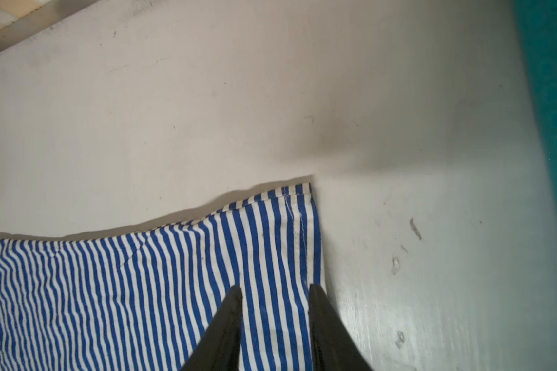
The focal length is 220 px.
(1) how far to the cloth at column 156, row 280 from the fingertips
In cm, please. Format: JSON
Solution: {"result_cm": 13.5}
